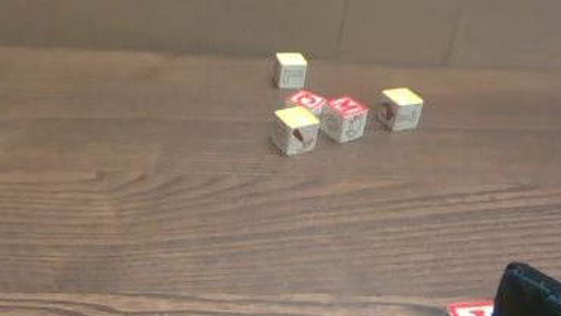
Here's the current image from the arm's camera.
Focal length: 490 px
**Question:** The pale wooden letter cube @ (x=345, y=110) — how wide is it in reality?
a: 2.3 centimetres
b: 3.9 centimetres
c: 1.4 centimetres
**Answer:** b: 3.9 centimetres

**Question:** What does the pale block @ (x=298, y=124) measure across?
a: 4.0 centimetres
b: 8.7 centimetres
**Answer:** a: 4.0 centimetres

